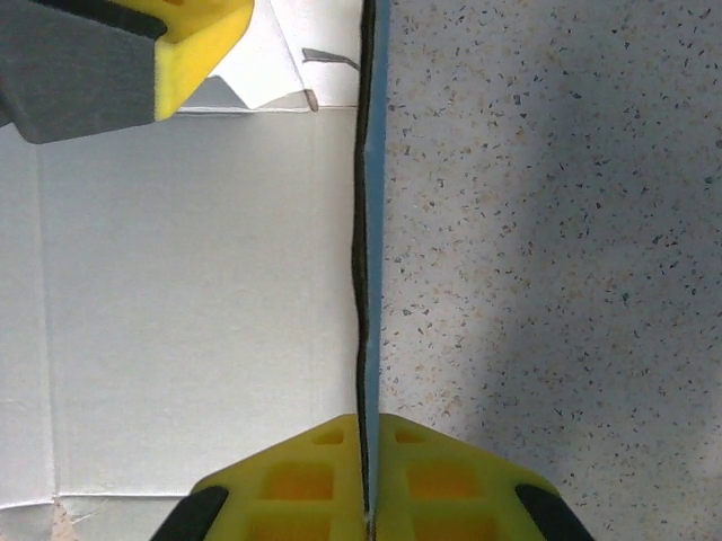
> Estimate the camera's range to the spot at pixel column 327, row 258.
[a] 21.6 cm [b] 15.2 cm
[a]
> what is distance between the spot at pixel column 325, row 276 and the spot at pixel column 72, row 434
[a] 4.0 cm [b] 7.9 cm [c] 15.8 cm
[c]
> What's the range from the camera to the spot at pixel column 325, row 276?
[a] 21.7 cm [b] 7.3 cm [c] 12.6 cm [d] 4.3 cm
[a]
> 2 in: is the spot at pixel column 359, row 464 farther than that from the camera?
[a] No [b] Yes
[b]
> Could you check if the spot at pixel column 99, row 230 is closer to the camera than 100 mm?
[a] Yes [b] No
[b]
